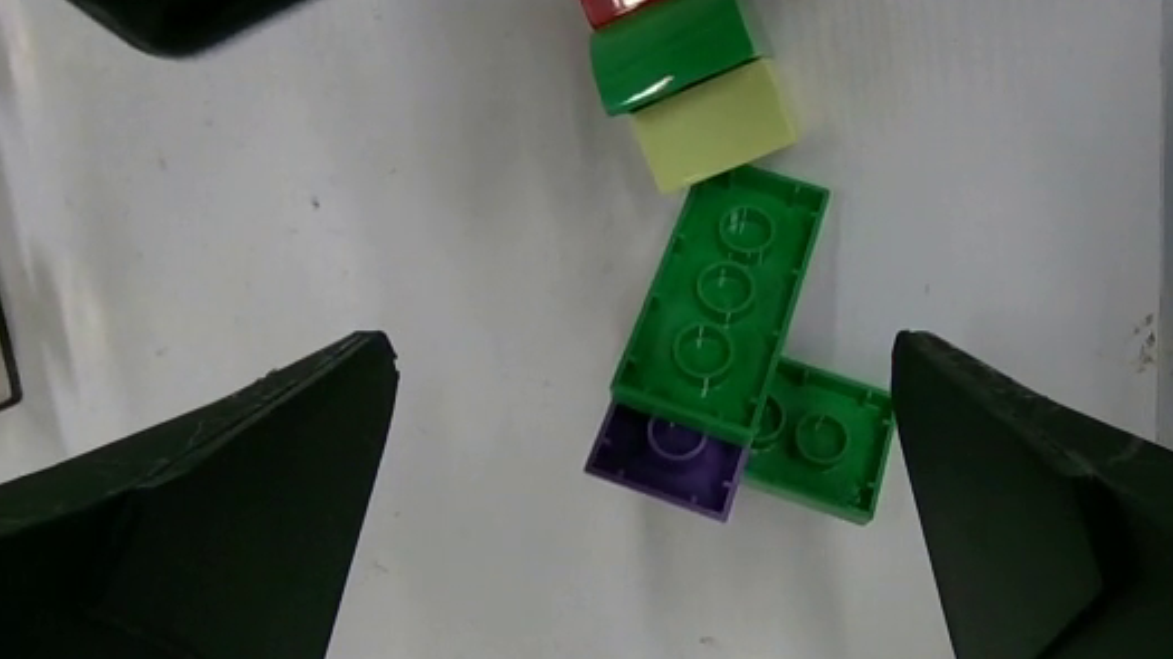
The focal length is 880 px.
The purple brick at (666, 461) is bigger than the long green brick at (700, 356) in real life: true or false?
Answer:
false
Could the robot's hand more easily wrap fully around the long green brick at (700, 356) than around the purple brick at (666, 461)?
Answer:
no
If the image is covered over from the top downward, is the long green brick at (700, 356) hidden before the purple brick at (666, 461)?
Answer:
yes
